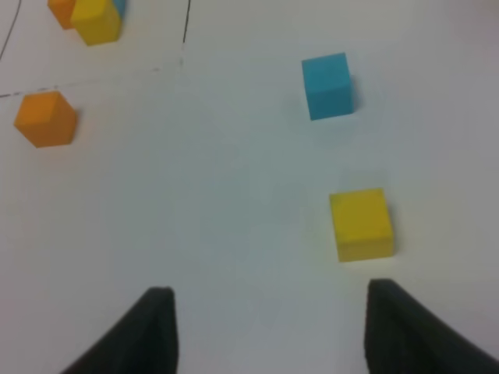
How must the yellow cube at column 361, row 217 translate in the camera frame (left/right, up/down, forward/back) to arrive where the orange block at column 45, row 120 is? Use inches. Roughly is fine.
left 11, up 3 and forward 5
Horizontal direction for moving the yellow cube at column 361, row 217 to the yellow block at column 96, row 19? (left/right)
left
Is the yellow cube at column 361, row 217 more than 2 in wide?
no
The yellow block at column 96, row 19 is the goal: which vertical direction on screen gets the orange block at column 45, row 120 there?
up
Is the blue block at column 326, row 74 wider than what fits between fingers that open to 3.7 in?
no
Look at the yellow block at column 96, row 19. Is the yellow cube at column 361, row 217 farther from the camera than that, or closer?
closer
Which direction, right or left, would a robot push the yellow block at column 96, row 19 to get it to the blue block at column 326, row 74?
right
